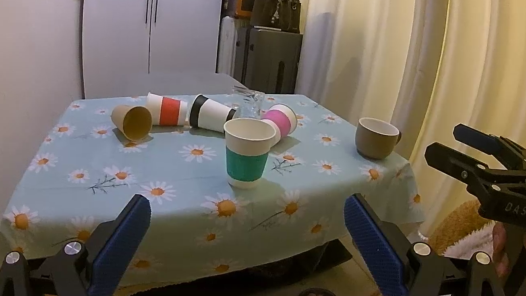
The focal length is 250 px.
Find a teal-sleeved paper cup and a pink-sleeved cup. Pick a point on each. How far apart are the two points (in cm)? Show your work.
Teal-sleeved paper cup: pixel (244, 152), depth ≈ 34.1 cm
Pink-sleeved cup: pixel (280, 115), depth ≈ 51.4 cm
Difference across the image ≈ 9.2 cm
Depth difference = 51.4 − 34.1 = 17.3 cm
Distance = √(difference across the image² + depth difference²) = √(9.2² + 17.3²) = 19.6 cm
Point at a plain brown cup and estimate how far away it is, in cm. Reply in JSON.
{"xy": [376, 137], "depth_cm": 47.5}
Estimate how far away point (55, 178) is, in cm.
31.2
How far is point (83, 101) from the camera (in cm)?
62.4
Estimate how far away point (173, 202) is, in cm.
32.4
